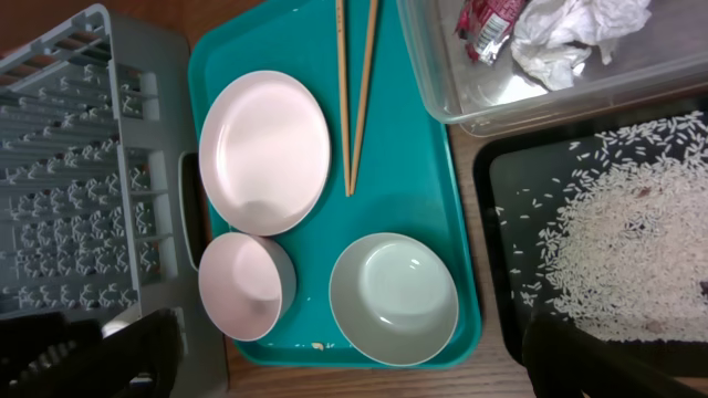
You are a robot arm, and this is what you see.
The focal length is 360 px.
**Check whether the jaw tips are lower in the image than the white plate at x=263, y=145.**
Yes.

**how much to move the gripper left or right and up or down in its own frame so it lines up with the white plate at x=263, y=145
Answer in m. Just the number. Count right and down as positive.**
(-0.106, 0.050)

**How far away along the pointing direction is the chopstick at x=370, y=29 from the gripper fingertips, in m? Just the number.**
0.322

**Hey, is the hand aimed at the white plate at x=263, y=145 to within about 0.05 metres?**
No.

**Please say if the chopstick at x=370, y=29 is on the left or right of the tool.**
right

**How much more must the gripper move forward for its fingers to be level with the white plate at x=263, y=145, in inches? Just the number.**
13.4

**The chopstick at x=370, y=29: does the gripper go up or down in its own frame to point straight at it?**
up

